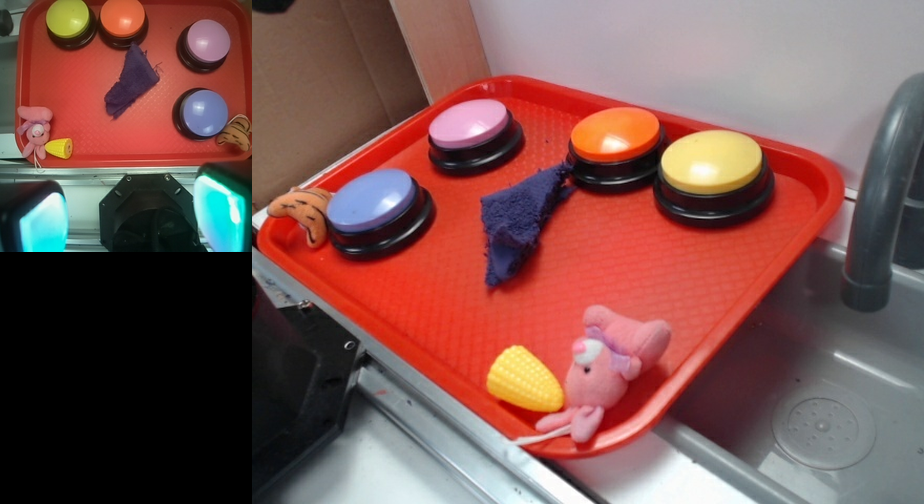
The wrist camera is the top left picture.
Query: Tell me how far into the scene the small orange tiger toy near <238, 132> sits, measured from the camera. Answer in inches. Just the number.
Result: 10.5
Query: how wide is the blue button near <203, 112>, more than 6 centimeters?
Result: yes
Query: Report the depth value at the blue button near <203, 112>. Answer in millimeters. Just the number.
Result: 259
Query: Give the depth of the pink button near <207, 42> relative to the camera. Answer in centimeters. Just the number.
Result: 26.2
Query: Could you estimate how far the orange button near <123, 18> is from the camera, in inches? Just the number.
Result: 10.5
